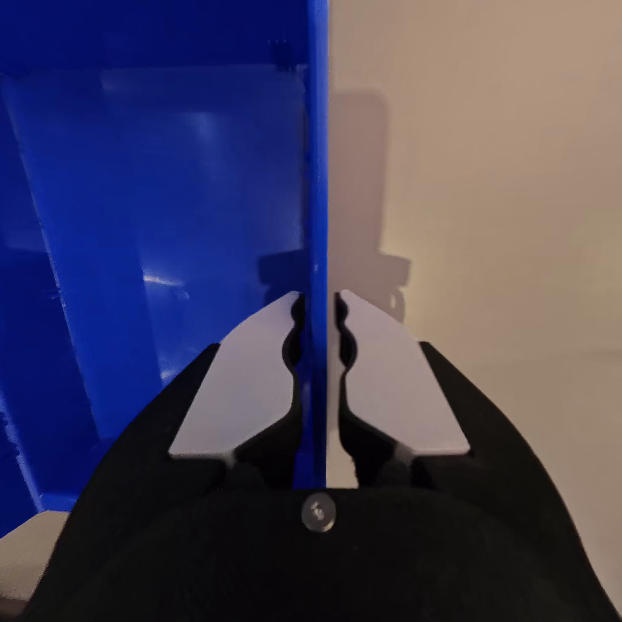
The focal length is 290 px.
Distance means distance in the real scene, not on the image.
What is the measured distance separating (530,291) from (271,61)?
7.94 inches

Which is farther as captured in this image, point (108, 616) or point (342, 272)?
point (342, 272)

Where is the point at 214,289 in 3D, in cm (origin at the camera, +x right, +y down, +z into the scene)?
(-6.5, -1.5, 20.0)

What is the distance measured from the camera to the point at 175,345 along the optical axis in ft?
0.710

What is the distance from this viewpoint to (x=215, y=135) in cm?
17.1

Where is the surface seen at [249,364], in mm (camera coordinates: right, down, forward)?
(-18, 16, 88)

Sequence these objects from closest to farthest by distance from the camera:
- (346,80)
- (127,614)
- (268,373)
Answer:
(127,614) < (268,373) < (346,80)

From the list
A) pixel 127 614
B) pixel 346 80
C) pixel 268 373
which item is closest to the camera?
pixel 127 614

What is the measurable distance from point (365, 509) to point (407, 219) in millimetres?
162

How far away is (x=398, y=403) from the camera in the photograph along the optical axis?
0.243ft

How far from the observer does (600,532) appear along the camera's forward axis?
0.226 metres

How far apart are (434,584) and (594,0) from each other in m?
0.244

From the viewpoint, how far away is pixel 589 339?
18.1cm

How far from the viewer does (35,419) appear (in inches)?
8.03

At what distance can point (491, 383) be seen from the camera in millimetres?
199

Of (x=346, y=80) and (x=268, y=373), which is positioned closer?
(x=268, y=373)

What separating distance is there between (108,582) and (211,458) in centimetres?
2.3

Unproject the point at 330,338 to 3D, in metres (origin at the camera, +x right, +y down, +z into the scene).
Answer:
(0.014, 0.020, 0.202)

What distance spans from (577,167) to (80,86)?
0.286 metres

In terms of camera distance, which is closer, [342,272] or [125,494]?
[125,494]

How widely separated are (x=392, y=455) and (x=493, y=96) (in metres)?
0.189

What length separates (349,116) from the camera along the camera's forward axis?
0.162 metres

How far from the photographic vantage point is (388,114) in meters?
0.160
